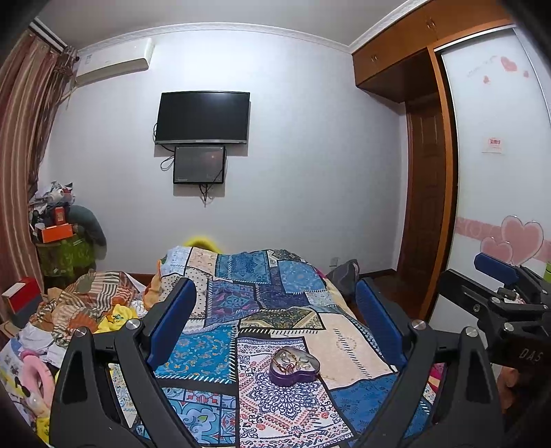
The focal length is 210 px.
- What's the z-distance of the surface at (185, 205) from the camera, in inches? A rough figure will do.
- I'd say 62 in.
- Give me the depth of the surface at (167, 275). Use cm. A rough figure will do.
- Roughly 78 cm.
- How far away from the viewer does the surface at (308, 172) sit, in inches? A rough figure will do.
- 70 in.
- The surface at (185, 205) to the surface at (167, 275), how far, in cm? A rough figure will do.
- Around 90 cm.
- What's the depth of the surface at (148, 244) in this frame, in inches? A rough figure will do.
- I'd say 60 in.
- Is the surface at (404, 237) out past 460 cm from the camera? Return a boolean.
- false
